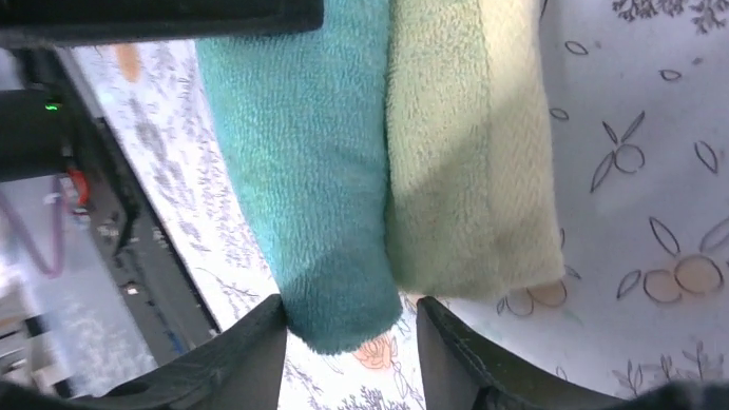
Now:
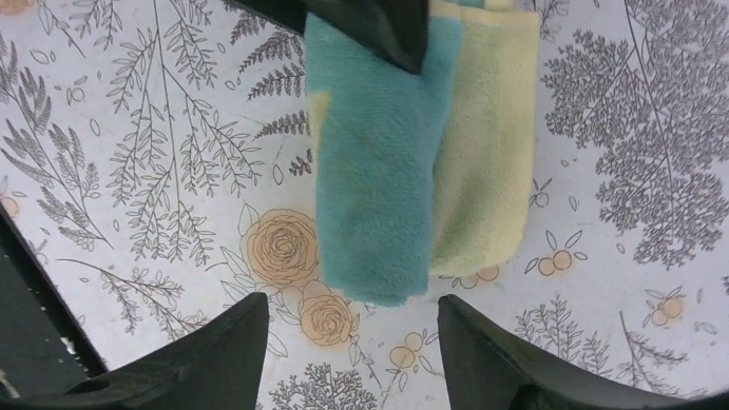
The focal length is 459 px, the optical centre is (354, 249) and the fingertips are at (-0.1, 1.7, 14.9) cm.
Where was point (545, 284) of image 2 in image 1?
[666, 319]
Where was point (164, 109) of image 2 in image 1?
[211, 129]
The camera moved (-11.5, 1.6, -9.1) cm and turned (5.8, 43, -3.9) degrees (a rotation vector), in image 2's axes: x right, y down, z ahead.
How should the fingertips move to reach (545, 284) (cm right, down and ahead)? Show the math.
In image 1: (666, 319)
Lens distortion: small
Without the rotation = (666, 319) rotated by (-5.8, -43, 3.9) degrees = (279, 361)
Shift in x = 279 - 545 = -266 px
Pixels from centre = 279 - 354 = -75 px
Depth = (focal length * move right - pixels from centre * move ahead) / shift = (459 * (-11.5) - (-75) * (-9.1)) / (-266) = (-5278.5 - 682.5) / (-266) = -5961 / (-266) = 22.4 cm
Right of the camera = (x - centre x) * depth / focal length = (545 - 354) * 22.4 / 459 = 9.3 cm
Down from the camera = (y - centre y) * depth / focal length = (284 - 249) * 22.4 / 459 = 1.7 cm
From the fingertips = (right, down, depth) - fingertips = (9.3, 1.7, 22.4) - (-0.1, 1.7, 14.9) = (9.4, 0.0, 7.5) cm
Between the fingers? no
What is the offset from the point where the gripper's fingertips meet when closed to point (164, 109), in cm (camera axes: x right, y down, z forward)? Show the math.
In image 1: (211, 129)
Lens distortion: small
Without the rotation = (211, 129) rotated by (-5.8, -43, 3.9) degrees = (-406, 62)
Shift in x = -406 - 164 = -570 px
Pixels from centre = -406 - 354 = -760 px
Depth = (focal length * move right - pixels from centre * move ahead) / shift = (459 * (-11.5) - (-760) * (-9.1)) / (-570) = (-5278.5 - 6916) / (-570) = -12194.5 / (-570) = 21.4 cm
Right of the camera ≈ -9.0 cm
Down from the camera ≈ -6.6 cm
From the fingertips = (right, down, depth) - fingertips = (-9.0, -6.6, 21.4) - (-0.1, 1.7, 14.9) = (-8.9, -8.3, 6.5) cm
Between the fingers? no
